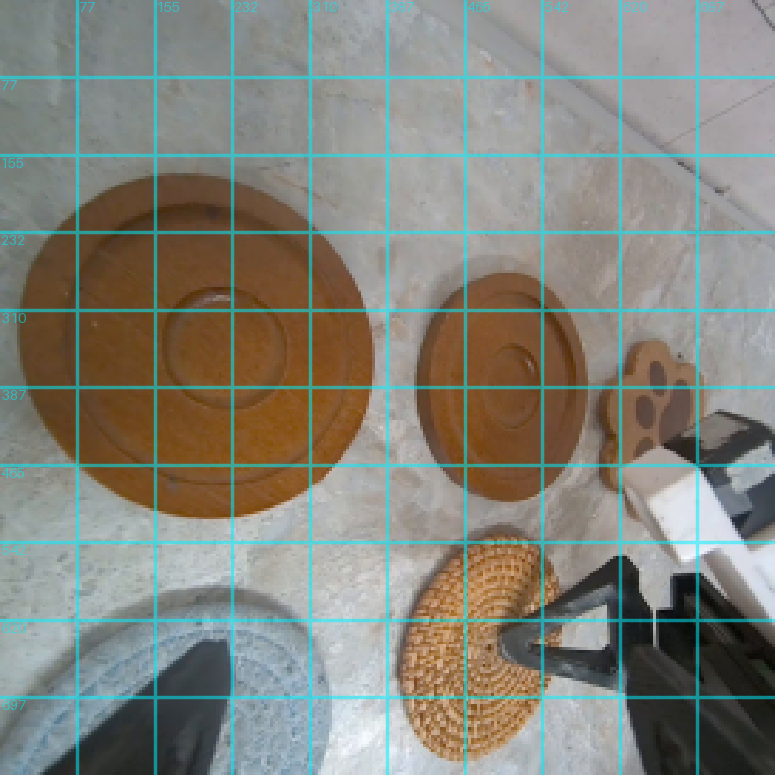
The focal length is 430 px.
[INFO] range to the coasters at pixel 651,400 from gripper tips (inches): 10.4
